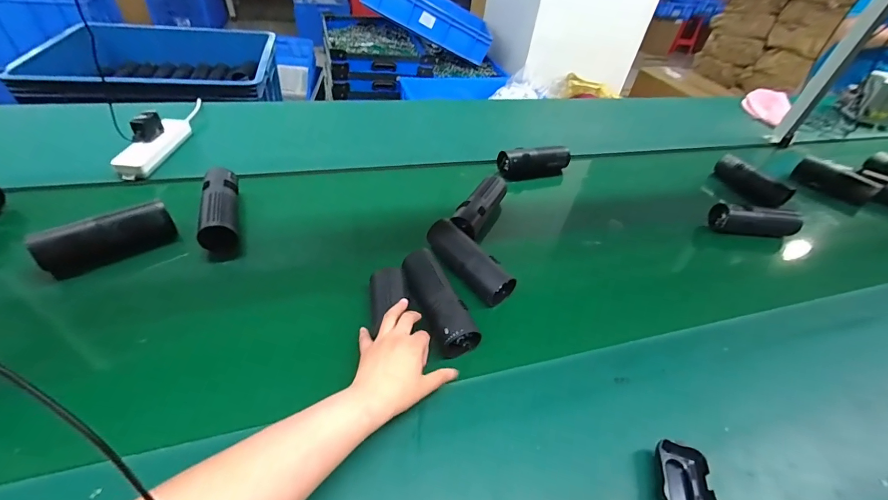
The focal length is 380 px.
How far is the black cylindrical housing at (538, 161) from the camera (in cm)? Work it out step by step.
Opposite edges: (497, 167), (571, 158)
True size: about 17.5 cm
Size in pixels = sqrt((571 - 497)^2 + (167 - 158)^2) = 75 px
Distance from the camera = focal length * true size / size in pixels = 380 * 17.5 / 75 = 88.7 cm
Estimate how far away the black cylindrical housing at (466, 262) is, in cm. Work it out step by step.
Opposite edges: (431, 226), (506, 297)
True size: about 16.6 cm
Size in pixels = sqrt((506 - 431)^2 + (297 - 226)^2) = 103 px
Distance from the camera = focal length * true size / size in pixels = 380 * 16.6 / 103 = 61.2 cm
